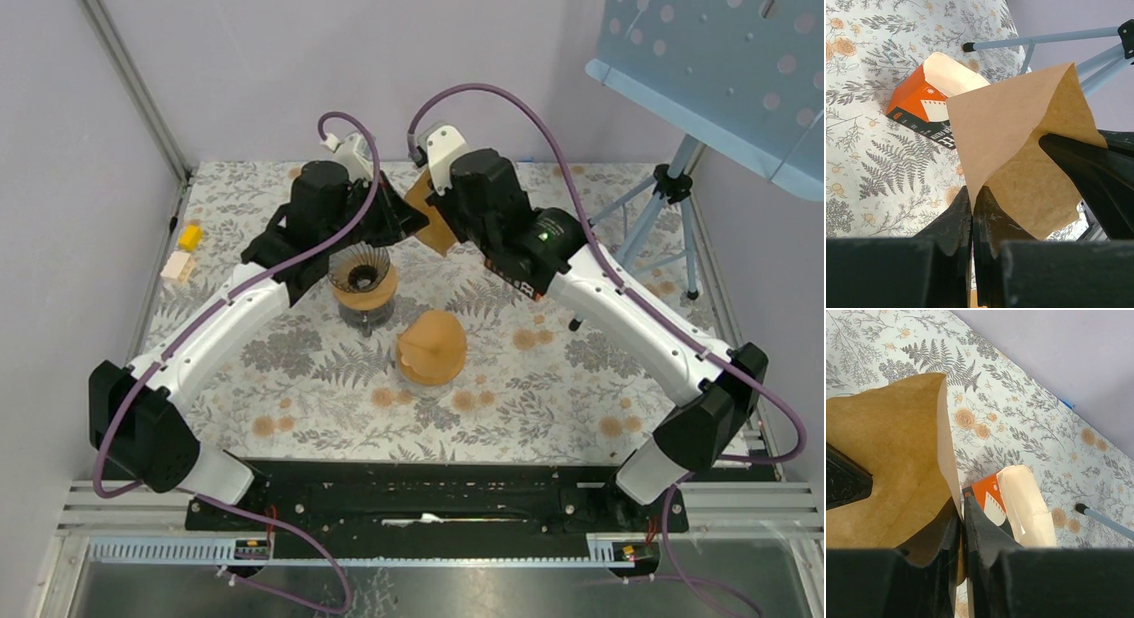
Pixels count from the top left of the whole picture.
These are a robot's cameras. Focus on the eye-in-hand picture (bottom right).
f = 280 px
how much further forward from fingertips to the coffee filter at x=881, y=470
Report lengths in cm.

1.1

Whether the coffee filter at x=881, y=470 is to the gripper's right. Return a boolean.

false

